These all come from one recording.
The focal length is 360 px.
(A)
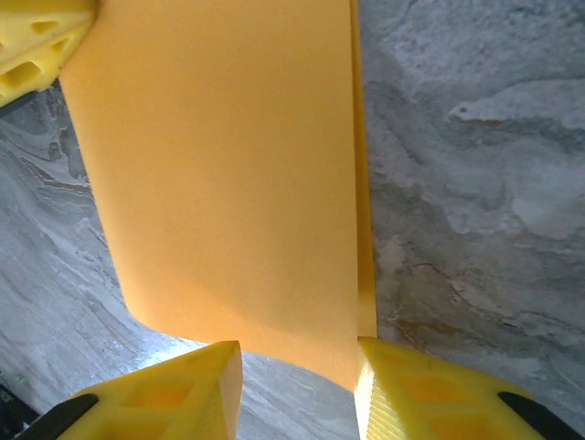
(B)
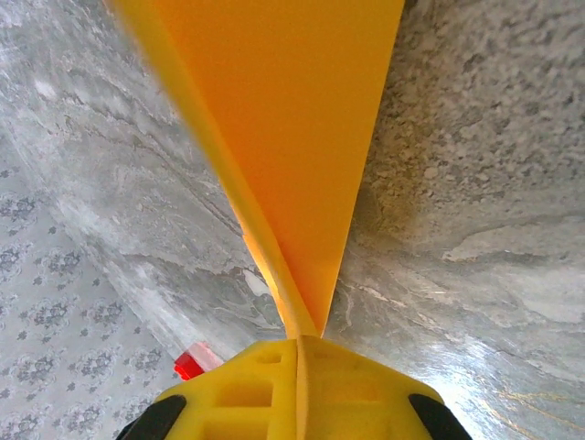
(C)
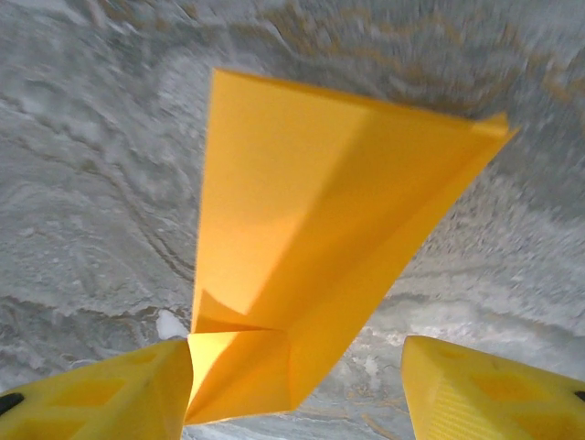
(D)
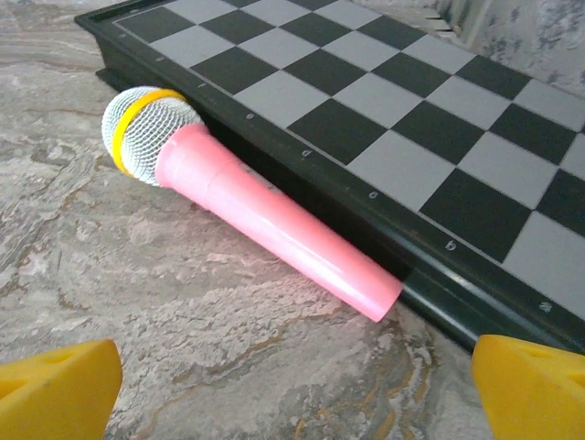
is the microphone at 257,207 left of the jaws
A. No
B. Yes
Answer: B. Yes
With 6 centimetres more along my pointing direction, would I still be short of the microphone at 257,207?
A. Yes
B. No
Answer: A. Yes
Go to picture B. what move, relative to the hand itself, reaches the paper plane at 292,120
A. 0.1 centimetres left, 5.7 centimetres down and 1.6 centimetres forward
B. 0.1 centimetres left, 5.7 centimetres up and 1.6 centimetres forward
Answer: B. 0.1 centimetres left, 5.7 centimetres up and 1.6 centimetres forward
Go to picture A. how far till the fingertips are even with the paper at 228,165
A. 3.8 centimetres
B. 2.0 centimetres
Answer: B. 2.0 centimetres
